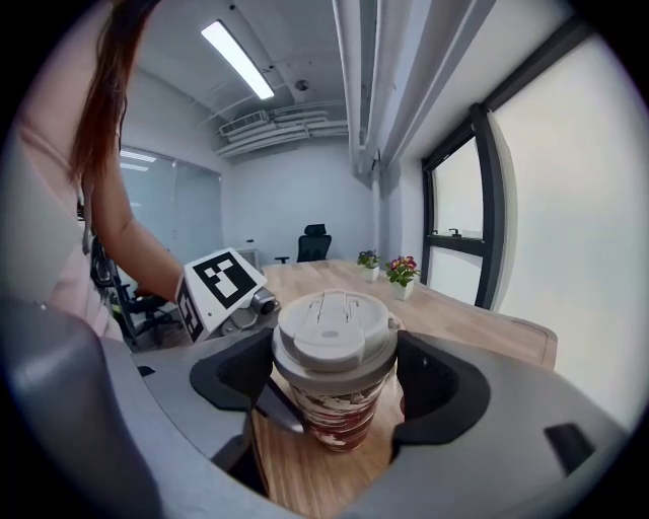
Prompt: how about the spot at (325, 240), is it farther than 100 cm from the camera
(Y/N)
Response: Y

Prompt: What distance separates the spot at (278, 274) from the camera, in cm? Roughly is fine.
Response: Maybe 94 cm.

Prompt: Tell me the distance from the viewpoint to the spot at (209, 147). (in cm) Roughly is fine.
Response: 217 cm or so.

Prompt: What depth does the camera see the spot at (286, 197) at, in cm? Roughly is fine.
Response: 275 cm or so.

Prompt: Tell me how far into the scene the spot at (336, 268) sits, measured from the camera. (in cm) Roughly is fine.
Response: Estimated at 104 cm.

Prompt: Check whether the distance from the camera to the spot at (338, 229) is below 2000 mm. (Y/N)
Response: N

